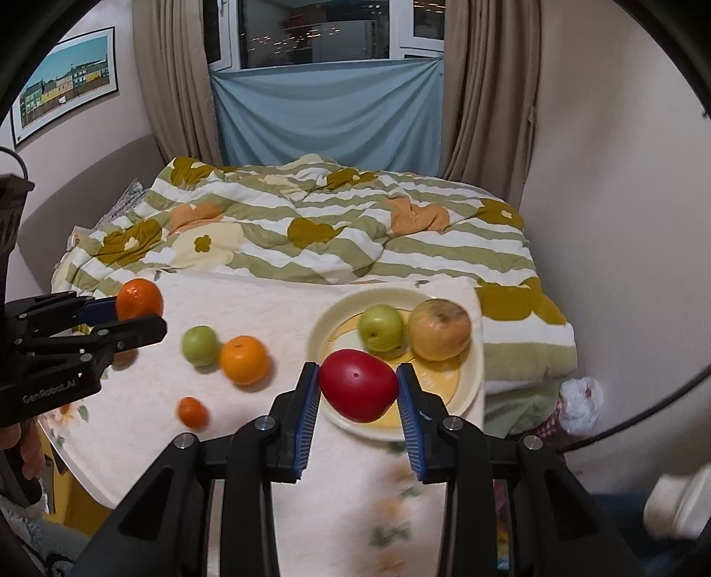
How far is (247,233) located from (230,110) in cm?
110.7

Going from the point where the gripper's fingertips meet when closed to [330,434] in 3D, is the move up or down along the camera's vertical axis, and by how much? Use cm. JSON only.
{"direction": "down", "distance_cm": 9.9}

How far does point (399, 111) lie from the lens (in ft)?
3.825

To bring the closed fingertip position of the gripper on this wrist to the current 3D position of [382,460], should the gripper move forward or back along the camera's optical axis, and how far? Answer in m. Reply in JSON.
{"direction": "forward", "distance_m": 0.108}

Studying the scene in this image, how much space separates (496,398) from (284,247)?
0.689 meters

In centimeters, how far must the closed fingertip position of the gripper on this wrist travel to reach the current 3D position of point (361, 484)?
16.6

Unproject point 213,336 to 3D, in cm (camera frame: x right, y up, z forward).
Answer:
(-17.6, -4.1, 30.1)

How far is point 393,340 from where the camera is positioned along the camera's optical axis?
294mm

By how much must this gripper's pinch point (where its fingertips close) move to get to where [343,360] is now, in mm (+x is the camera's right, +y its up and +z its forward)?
(-7, 12, -15)

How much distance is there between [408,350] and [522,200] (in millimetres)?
1203

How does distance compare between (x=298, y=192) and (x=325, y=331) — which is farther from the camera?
(x=298, y=192)

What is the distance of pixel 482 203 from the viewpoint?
37.22 inches

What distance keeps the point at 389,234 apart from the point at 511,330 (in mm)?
479

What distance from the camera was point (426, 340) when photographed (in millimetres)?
271

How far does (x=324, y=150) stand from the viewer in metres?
1.388

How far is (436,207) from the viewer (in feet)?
2.881

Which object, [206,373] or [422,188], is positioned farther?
[422,188]

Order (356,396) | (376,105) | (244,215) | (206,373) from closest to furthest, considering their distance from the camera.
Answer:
(356,396) → (206,373) → (244,215) → (376,105)

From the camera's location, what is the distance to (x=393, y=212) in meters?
0.832

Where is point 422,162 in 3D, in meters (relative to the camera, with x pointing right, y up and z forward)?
(0.374, 0.793, 1.363)

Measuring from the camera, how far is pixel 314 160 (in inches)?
47.66

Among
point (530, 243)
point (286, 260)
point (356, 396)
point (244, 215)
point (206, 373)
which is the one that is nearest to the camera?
point (356, 396)

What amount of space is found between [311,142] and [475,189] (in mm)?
940

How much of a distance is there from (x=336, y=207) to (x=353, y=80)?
0.819 meters

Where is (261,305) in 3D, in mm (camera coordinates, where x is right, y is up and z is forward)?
(-139, -3, 384)

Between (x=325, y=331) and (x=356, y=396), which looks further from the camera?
(x=325, y=331)

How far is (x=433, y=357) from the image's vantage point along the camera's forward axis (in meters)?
0.281
